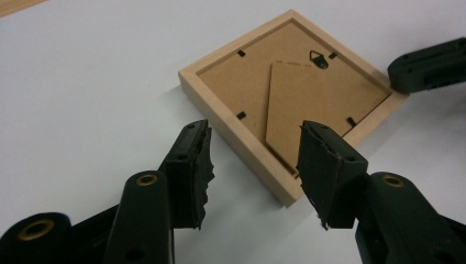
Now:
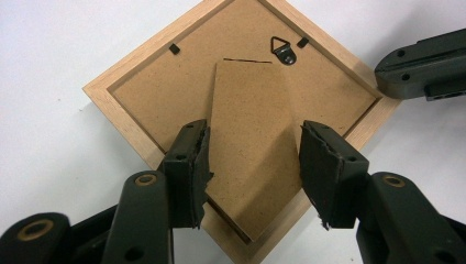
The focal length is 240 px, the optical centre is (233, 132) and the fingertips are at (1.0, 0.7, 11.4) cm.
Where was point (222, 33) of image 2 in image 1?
[275, 46]
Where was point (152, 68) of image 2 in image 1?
[225, 64]
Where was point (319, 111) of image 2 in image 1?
[345, 100]
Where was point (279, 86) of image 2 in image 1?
[316, 81]
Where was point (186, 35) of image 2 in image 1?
[249, 45]
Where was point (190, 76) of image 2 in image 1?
[253, 71]
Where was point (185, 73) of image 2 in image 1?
[249, 68]
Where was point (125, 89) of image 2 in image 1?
[207, 75]
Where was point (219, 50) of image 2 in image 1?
[273, 56]
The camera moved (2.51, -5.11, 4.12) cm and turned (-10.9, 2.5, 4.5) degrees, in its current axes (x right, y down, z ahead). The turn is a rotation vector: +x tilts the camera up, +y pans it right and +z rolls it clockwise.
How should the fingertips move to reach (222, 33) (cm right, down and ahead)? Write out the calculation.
In image 1: (275, 46)
Lens distortion: small
Without the rotation = (275, 46) rotated by (10.9, -2.5, -4.5) degrees = (258, -12)
Shift in y = -12 - 33 = -45 px
Pixels from centre = -12 - 132 = -144 px
Depth = (focal length × move down - pixels from centre × move ahead) / shift = (240 × (-5.11) - (-144) × 4.12) / (-45) = (-1226.4 - (-593.28)) / (-45) = -633.12 / (-45) = 14.1 cm
Right of the camera = (x - centre x) × depth / focal length = (222 - 233) × 14.1 / 240 = -0.6 cm
Down from the camera = (y - centre y) × depth / focal length = (33 - 132) × 14.1 / 240 = -5.8 cm
Offset = (right, down, depth) - fingertips = (-0.6, -5.8, 14.1) - (1.0, 0.7, 11.4) = (-1.6, -6.5, 2.7) cm
Is that point where the fingertips would close? no
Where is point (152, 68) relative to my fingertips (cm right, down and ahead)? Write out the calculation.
In image 1: (225, 64)
Lens distortion: small
Without the rotation = (225, 64) rotated by (10.9, -2.5, -4.5) degrees = (206, 12)
Shift in y = 12 - 68 = -56 px
Pixels from centre = 12 - 132 = -120 px
Depth = (focal length × move down - pixels from centre × move ahead) / shift = (240 × (-5.11) - (-120) × 4.12) / (-56) = (-1226.4 - (-494.4)) / (-56) = -732 / (-56) = 13.1 cm
Right of the camera = (x - centre x) × depth / focal length = (152 - 233) × 13.1 / 240 = -4.4 cm
Down from the camera = (y - centre y) × depth / focal length = (68 - 132) × 13.1 / 240 = -3.5 cm
Offset = (right, down, depth) - fingertips = (-4.4, -3.5, 13.1) - (1.0, 0.7, 11.4) = (-5.4, -4.2, 1.7) cm
Is that point where the fingertips would close? no
